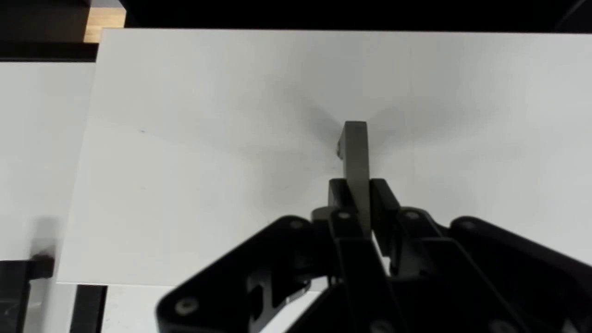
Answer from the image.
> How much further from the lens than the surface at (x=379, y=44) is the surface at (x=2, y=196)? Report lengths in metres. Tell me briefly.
Roughly 0.04 m farther from the camera.
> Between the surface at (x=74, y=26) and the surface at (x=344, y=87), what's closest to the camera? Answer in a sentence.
The surface at (x=344, y=87) is in front.
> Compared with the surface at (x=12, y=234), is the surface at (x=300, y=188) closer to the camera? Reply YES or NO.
YES.
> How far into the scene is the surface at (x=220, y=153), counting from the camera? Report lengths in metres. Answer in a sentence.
The surface at (x=220, y=153) sits about 0.21 m away.
